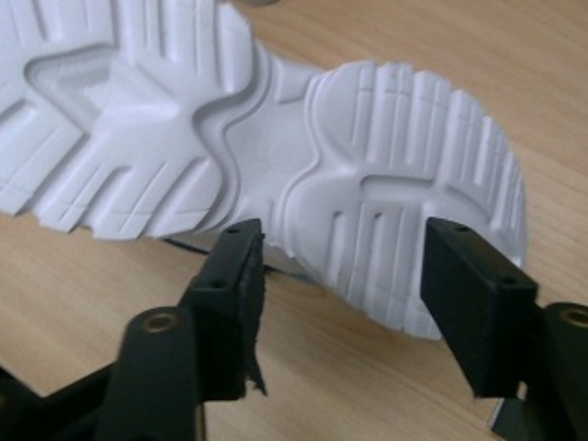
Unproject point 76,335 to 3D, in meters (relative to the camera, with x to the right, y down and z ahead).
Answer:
(-0.114, 0.060, 0.213)

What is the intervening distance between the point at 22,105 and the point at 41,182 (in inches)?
0.88

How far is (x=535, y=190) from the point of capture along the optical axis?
0.210 m

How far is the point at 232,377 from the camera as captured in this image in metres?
0.075

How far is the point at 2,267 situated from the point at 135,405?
22.3cm

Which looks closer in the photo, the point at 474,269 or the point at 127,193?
the point at 474,269

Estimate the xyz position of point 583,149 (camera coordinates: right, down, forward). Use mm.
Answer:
(161, -39, 214)

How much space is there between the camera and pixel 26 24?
11.3 centimetres

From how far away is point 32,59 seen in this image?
113 mm

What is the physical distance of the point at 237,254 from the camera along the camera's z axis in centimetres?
8.5

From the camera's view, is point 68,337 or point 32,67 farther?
point 68,337

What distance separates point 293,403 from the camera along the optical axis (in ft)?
0.645

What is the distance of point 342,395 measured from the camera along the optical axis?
19.5 centimetres

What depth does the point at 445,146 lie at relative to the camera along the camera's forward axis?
0.151m

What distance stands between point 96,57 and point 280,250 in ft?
0.265

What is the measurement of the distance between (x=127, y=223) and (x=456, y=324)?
0.296 ft

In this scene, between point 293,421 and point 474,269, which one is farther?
point 293,421

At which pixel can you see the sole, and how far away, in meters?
(225, 138), 0.131 meters
